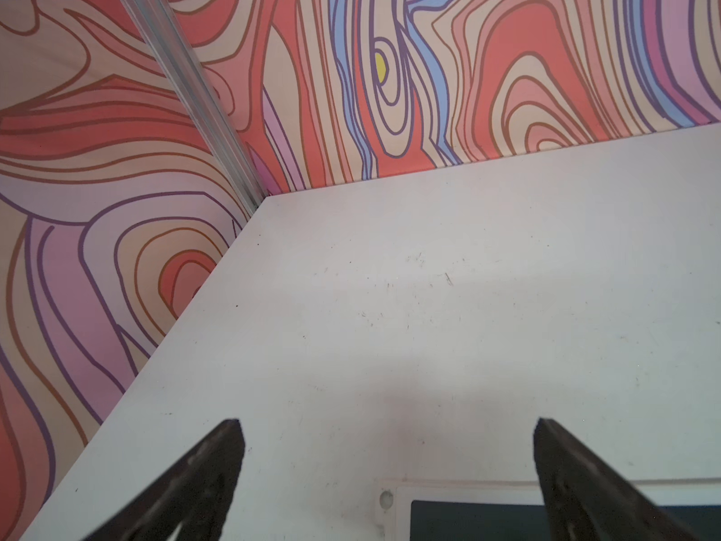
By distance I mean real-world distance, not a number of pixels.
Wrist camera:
The estimated distance from the point at (102,165) to the point at (679,355) is 54.7 centimeters.
Comparing how far the point at (102,165) and the point at (418,436) are from the camera, the farther is the point at (102,165).
The distance between the lens and the point at (406,306) is 27.9 centimeters.
The camera depth at the point at (121,337) is 36.1 centimeters.
Behind the point at (468,468), at a greater camera distance, sits the point at (716,230), by 5.6 centimeters.
Taking depth into account, the point at (121,337) and the point at (716,230) are 59.4 centimeters apart.
